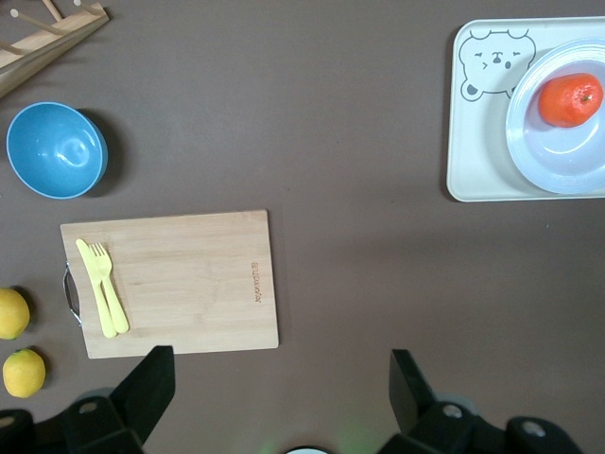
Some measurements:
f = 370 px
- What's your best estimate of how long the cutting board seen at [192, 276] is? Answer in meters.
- It comes to about 0.33 meters.
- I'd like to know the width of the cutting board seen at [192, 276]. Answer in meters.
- Approximately 0.23 meters.
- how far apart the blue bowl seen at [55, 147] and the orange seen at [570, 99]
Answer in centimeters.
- That's roughly 76 centimeters.
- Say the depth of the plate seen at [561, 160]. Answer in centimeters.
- It's roughly 58 centimeters from the lens.
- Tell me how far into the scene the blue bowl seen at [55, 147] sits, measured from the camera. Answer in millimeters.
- It's 550 millimeters away.
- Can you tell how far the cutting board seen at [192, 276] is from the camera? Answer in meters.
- The cutting board seen at [192, 276] sits about 0.60 meters away.
